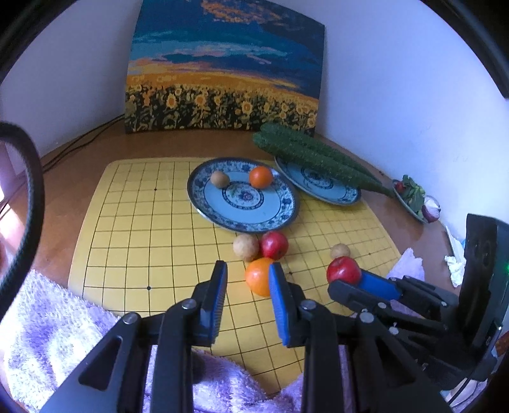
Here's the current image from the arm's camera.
After applying np.flipud to the image, which would appear lower, the brown round fruit at pixel (x=245, y=247) or the orange at pixel (x=261, y=176)? -> the orange
If this photo were rotated 180 degrees, which would then sit nearer the bottom edge, the brown round fruit at pixel (x=245, y=247) or the small brown fruit at pixel (x=219, y=179)? -> the small brown fruit
